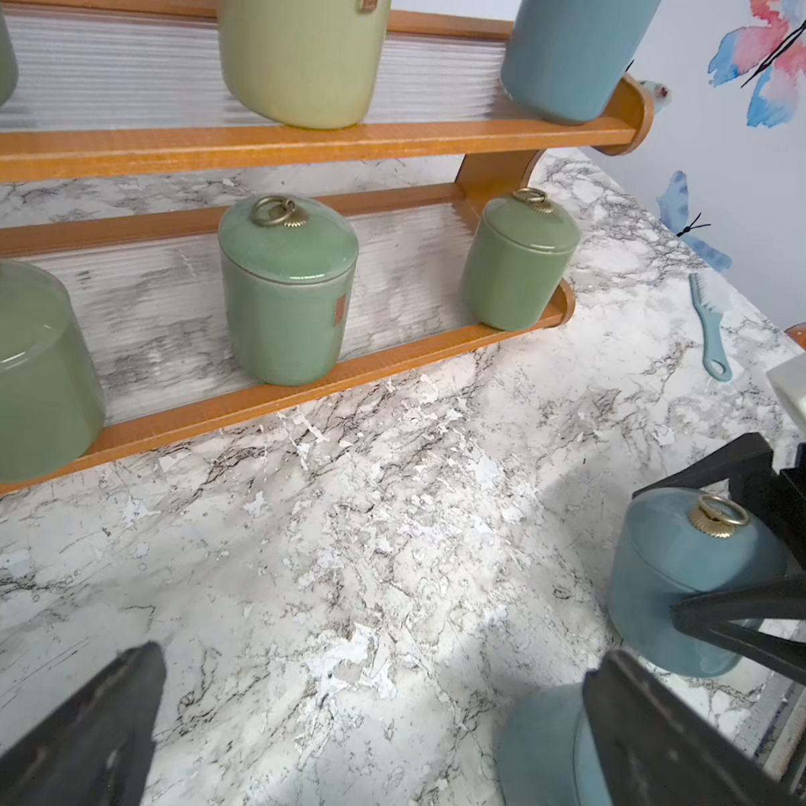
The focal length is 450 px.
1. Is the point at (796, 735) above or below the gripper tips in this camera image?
below
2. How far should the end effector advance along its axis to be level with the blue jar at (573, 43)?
approx. 0.255 m
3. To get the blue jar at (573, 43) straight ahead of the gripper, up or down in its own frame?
up
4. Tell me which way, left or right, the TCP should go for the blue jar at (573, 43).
right
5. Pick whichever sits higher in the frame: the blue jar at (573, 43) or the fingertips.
the blue jar at (573, 43)
